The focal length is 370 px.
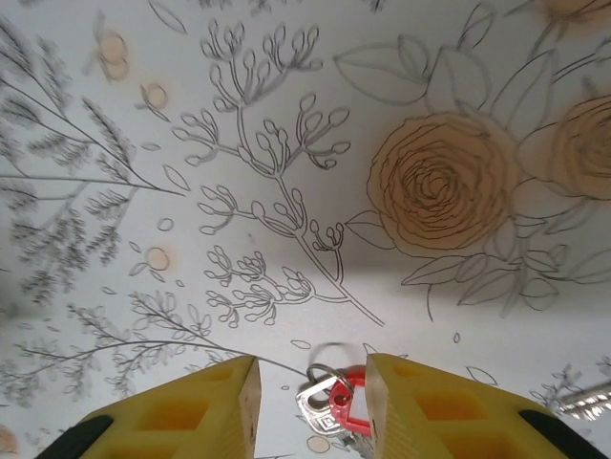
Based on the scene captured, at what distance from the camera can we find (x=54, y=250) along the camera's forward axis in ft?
0.47

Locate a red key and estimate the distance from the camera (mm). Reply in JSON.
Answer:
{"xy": [336, 400], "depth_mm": 129}

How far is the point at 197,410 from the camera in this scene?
0.07m

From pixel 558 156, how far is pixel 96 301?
6.40 inches

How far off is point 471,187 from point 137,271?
116mm

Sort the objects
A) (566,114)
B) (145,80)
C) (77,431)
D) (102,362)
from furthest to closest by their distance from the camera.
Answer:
1. (102,362)
2. (145,80)
3. (566,114)
4. (77,431)

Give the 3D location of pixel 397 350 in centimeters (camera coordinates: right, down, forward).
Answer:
(2.9, 3.9, 11.9)

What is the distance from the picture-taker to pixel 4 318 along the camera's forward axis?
16.1 centimetres

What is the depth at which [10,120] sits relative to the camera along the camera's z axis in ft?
0.43

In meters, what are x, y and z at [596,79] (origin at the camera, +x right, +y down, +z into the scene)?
(0.069, -0.036, 0.088)

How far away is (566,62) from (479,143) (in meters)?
0.03

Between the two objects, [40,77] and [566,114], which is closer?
[566,114]

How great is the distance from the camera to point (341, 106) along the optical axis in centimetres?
10.4

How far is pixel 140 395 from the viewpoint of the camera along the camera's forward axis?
0.07 m

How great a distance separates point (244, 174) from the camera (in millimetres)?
116

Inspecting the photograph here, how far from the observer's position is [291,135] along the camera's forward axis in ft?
0.36

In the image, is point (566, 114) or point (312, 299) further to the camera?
point (312, 299)

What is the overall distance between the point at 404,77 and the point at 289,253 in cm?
6.1
